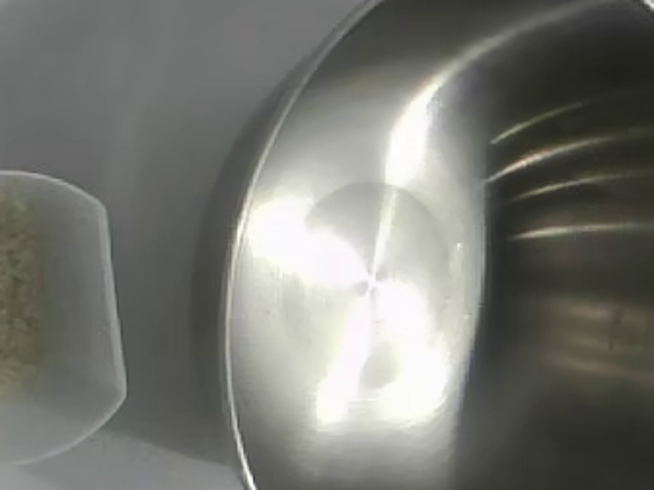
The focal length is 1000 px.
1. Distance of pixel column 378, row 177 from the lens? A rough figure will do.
39 centimetres.
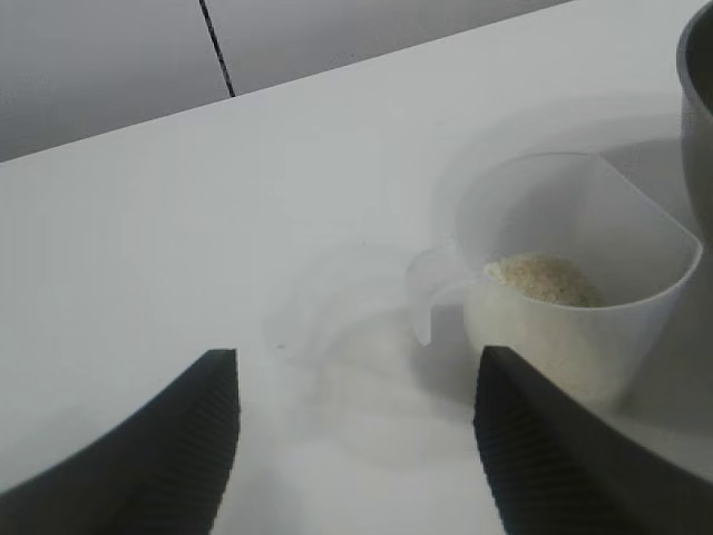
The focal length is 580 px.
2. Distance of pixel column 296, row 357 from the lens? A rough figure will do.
25 centimetres.
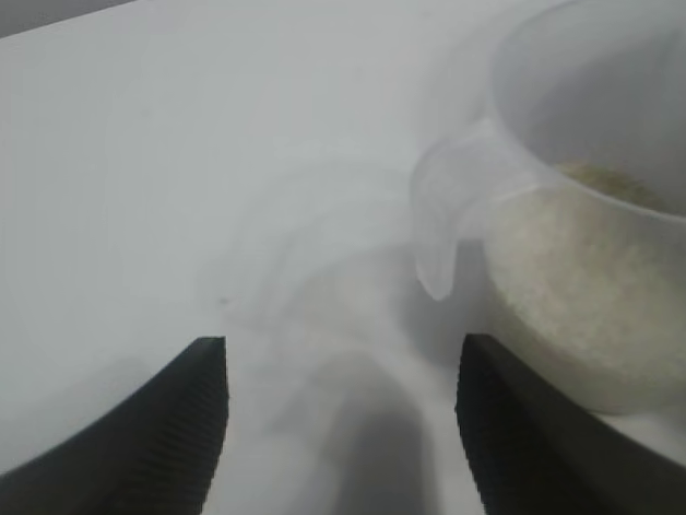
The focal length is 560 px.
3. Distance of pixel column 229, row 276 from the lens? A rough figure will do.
19 centimetres.
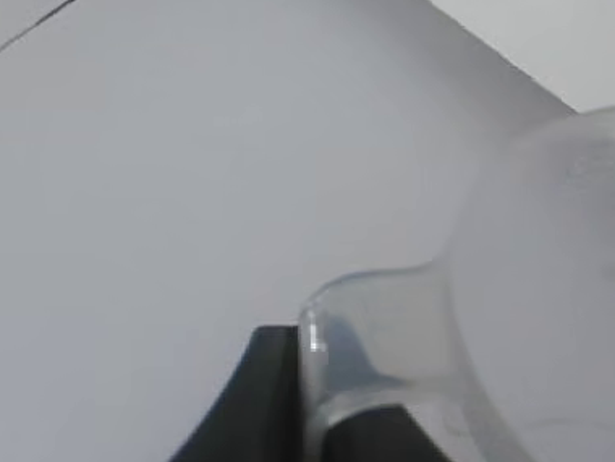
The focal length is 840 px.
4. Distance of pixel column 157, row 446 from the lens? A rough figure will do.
51 centimetres.
